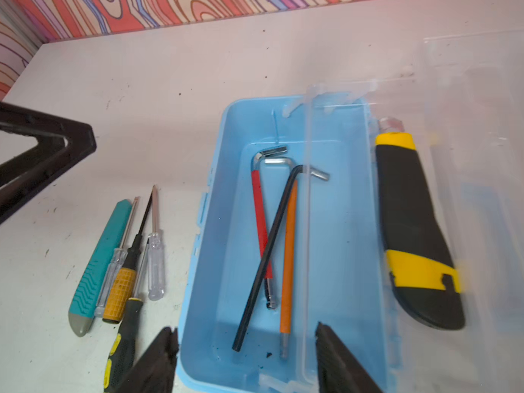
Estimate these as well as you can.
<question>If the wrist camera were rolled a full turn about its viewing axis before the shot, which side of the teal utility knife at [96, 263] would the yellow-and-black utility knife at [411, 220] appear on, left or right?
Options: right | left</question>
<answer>right</answer>
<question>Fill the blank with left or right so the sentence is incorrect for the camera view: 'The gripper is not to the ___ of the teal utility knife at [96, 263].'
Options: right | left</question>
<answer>right</answer>
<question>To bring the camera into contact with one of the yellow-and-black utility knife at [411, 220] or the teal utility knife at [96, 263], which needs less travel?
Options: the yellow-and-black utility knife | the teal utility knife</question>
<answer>the yellow-and-black utility knife</answer>
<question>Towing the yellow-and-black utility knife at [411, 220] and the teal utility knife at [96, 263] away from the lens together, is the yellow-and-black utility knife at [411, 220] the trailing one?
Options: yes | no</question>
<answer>yes</answer>
